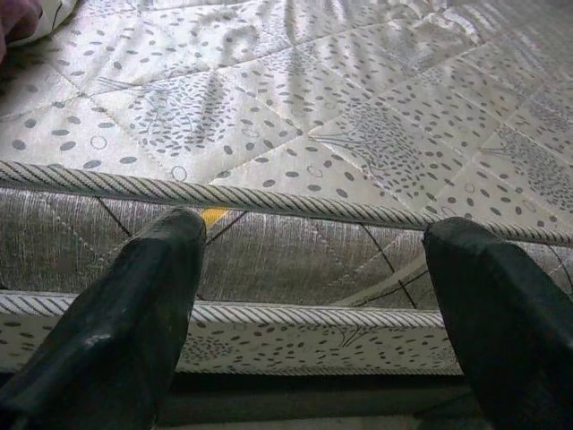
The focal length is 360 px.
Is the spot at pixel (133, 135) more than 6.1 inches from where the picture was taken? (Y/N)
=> Y
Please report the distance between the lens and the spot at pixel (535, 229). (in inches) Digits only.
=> 10.5
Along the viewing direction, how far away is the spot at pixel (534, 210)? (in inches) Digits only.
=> 11.1
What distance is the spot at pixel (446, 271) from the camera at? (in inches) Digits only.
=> 3.6
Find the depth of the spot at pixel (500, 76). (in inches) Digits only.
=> 17.9
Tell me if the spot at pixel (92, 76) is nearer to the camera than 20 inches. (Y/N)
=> Y
